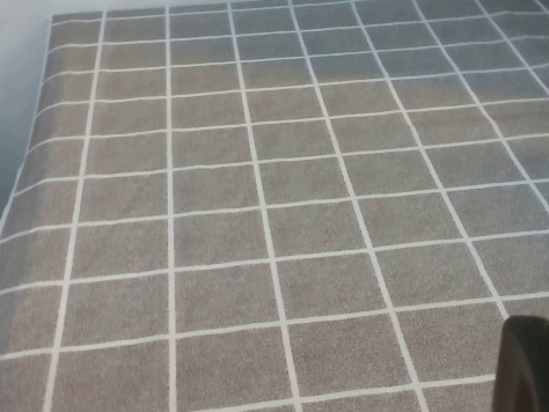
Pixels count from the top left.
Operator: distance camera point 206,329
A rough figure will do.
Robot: ~0.32 metres
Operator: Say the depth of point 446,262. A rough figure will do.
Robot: ~0.34 metres
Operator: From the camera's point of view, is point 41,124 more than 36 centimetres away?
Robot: Yep
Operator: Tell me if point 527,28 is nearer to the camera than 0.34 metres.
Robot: Nope
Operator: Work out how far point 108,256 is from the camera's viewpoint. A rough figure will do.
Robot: ~0.36 metres
